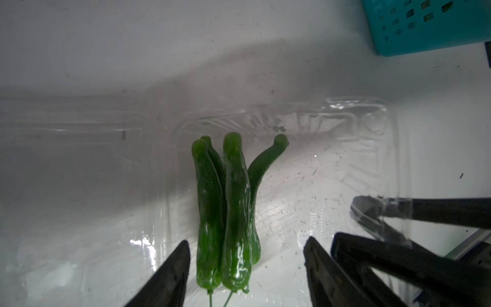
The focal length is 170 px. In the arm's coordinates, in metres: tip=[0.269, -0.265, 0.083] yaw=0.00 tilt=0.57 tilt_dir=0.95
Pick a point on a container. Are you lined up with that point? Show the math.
Container: at (411, 26)
Spot straight below the gripper: (233, 230)
Error right in the picture: about 0.187 m
Error up in the picture: about 0.166 m
Picture right, in the arm's axes = (cos(yaw), sin(yaw)) = (cos(0.00), sin(0.00)) = (1.000, 0.000)
Picture up, in the arm's axes = (-sin(yaw), cos(yaw)) = (0.000, 1.000)
Move = error right * picture right + error up * picture up = 0.187 * (1.000, 0.000) + 0.166 * (0.000, 1.000) = (0.187, 0.166) m
New position = tip + move = (0.269, -0.265) + (0.187, 0.166) = (0.456, -0.099) m
Distance to move = sqrt(0.187^2 + 0.166^2) = 0.250 m
Lined up (within 0.02 m)? 0.250 >= 0.02, so no
